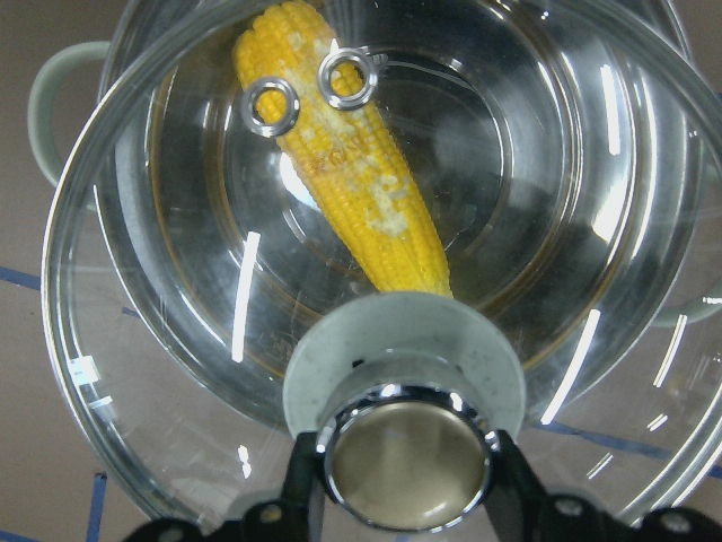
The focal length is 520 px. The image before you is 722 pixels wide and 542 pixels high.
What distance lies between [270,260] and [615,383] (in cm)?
25.0

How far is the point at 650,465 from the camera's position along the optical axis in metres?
0.382

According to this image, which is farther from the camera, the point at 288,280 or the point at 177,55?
the point at 288,280

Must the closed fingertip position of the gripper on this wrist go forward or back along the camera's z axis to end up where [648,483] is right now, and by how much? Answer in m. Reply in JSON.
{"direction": "forward", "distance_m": 0.043}

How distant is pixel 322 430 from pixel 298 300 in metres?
0.170

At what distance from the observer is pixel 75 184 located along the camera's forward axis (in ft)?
0.577

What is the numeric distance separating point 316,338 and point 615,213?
0.584 ft

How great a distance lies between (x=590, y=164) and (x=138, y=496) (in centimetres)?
25.3

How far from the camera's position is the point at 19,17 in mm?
325

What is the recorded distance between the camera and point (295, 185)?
29.7 centimetres

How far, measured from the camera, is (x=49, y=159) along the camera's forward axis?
22.1 centimetres

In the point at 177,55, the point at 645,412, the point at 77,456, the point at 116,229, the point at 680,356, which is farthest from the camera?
the point at 77,456

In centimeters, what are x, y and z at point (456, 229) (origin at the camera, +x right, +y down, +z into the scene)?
(5.5, -2.4, 30.9)

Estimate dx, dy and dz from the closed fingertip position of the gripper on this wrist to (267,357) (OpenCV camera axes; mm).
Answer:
(-63, -11, 122)

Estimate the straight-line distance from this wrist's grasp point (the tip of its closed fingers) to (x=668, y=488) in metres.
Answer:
0.113

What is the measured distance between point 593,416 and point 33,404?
41.8cm

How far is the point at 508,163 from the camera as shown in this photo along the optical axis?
295mm

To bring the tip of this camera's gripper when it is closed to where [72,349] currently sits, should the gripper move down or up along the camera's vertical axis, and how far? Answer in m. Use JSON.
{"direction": "up", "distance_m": 0.030}

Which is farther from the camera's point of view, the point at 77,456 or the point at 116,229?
the point at 77,456

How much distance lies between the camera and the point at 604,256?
0.845 ft

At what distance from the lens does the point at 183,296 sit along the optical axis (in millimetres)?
256

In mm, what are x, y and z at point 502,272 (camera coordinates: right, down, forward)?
(80, 1, 303)

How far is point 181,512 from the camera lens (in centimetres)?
20.7

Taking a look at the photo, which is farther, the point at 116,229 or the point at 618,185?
the point at 618,185

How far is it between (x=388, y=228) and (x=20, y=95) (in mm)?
267

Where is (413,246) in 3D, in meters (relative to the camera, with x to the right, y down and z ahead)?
(0.024, -0.012, 0.252)

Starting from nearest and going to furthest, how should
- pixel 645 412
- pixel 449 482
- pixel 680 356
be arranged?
pixel 449 482
pixel 680 356
pixel 645 412
